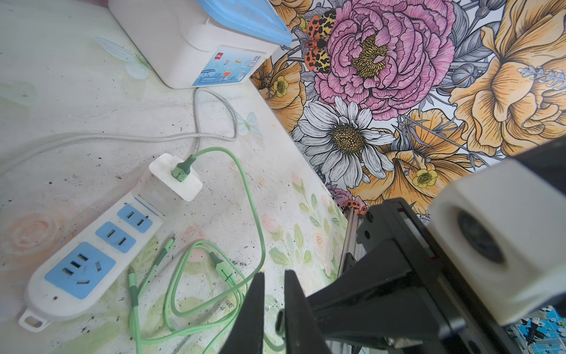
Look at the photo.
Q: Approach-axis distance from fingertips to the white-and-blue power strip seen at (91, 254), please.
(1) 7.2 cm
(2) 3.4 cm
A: (1)
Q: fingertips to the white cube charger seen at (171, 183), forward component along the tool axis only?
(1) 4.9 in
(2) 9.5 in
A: (1)
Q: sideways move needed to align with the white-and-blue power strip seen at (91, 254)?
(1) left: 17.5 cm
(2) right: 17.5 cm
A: (1)
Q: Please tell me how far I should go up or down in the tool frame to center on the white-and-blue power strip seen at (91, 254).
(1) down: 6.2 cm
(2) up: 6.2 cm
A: (1)
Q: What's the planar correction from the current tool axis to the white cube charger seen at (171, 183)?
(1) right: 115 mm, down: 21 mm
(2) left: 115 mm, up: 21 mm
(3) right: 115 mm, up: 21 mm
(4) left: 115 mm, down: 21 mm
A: (4)
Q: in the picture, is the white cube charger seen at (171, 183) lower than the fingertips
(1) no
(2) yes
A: (1)
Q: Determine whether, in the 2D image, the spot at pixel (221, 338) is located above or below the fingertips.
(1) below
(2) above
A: (1)
